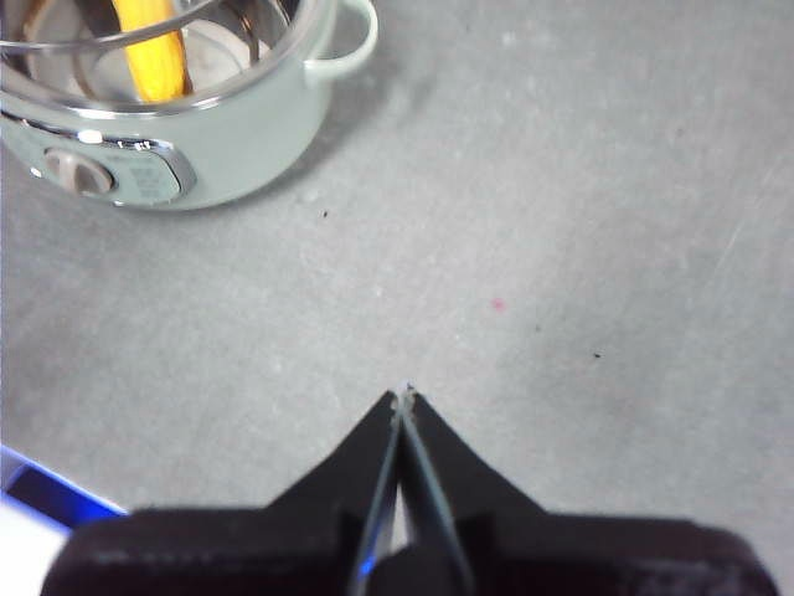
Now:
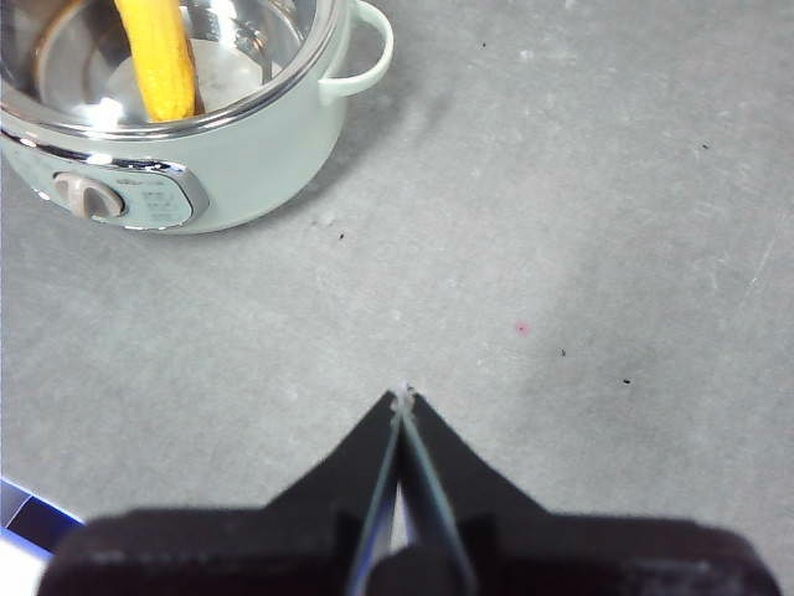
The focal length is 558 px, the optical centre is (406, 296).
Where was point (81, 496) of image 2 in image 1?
[71, 460]
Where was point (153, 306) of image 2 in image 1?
[141, 279]
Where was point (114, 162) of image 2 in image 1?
[105, 138]
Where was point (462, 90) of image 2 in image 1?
[445, 72]
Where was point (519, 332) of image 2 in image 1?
[496, 308]
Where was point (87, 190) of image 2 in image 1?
[78, 166]
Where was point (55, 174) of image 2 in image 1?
[46, 150]
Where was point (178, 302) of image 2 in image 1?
[165, 276]
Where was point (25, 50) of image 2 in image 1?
[14, 27]
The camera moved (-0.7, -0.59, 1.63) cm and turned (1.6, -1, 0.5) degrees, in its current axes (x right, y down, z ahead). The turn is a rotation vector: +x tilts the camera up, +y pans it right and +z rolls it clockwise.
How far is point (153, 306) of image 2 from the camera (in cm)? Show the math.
In image 1: (141, 279)
Lens distortion: small
With the camera's turn undone = (141, 279) rotated by (-1.6, 1, -0.5) degrees = (153, 297)
Disparity in y = 297 - 306 = -9 px, too small to triangulate
Depth by eye ≈ 40.6 cm
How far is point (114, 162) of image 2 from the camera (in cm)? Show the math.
In image 1: (105, 138)
Lens distortion: small
With the camera's turn undone = (105, 138) rotated by (-1.6, 1, -0.5) degrees = (118, 159)
Disparity in x = 118 - 114 = 4 px, too small to triangulate
Depth by eye ≈ 31.4 cm
